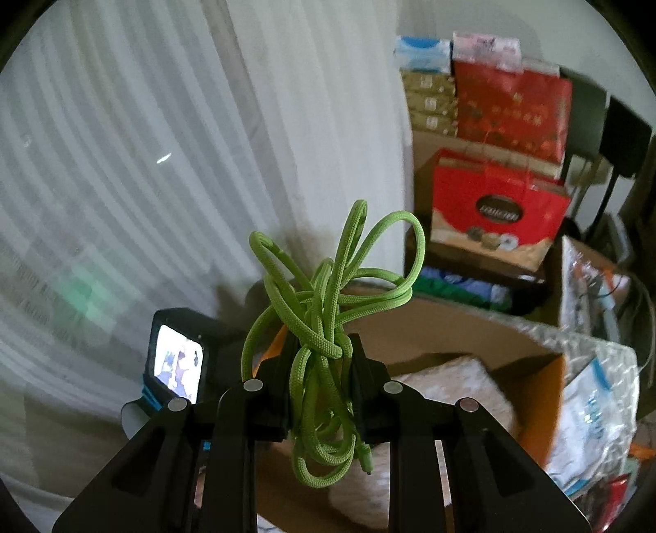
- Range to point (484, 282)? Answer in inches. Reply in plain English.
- In camera coordinates, point (484, 282) has a depth of 23in.
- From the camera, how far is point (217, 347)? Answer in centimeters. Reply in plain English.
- The camera sees point (217, 347) at a depth of 14cm.
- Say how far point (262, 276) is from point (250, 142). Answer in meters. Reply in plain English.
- The real-world distance between point (262, 276) and point (250, 142) is approximately 0.25m.
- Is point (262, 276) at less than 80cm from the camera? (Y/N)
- Y
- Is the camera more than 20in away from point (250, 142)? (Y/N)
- N
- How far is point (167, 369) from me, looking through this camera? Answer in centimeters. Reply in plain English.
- The camera sees point (167, 369) at a depth of 14cm.
